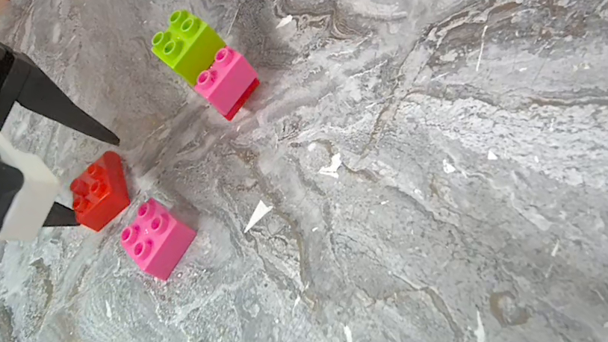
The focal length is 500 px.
(1) Is the pink brick at 160,237 too wide for a 1 in grip? Reply YES or NO.
Solution: YES.
(2) Image question: is the pink brick at 160,237 up or down from the lime green brick at 190,43?
Solution: Down.
(3) Can you confirm whether the lime green brick at 190,43 is narrower than 3 in? Reply YES or NO.
Solution: YES.
